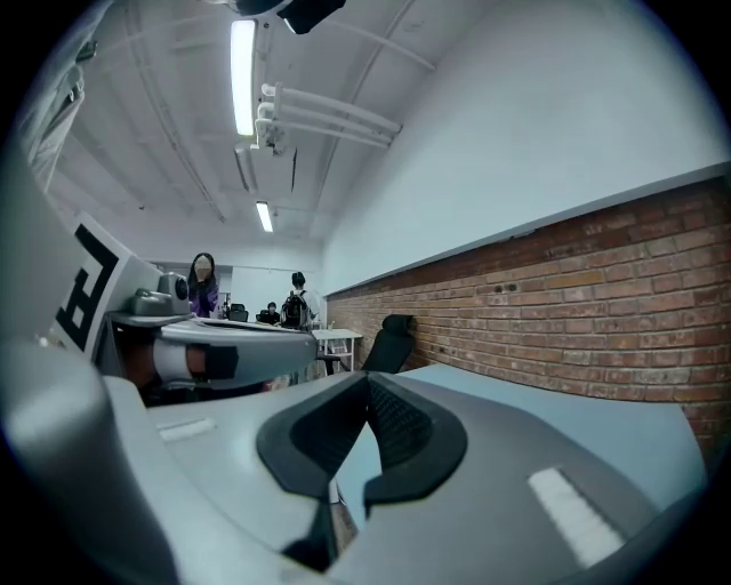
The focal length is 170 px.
Say the depth of pixel [266, 282]. Measure in meters. 3.99
camera distance: pixel [360, 287] less than pixel [434, 279]? True or false? false
Is it more than 0.7 meters from the camera to pixel [386, 213]? True or false? true
